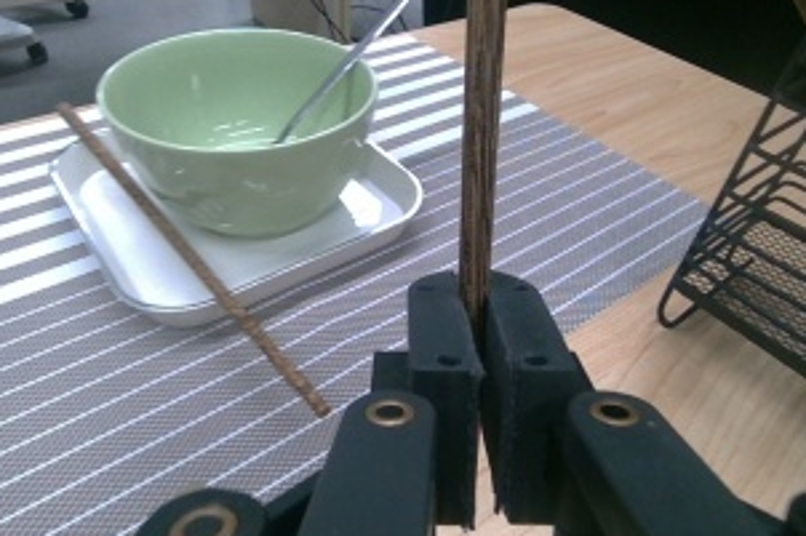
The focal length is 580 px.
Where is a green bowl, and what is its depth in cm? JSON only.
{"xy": [201, 94], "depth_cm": 29.8}
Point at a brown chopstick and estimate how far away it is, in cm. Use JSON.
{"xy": [92, 142], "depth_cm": 29.6}
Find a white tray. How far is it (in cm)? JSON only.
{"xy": [260, 268], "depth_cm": 26.7}
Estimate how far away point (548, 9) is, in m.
0.553
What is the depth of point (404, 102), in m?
0.396
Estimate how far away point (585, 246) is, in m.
0.300
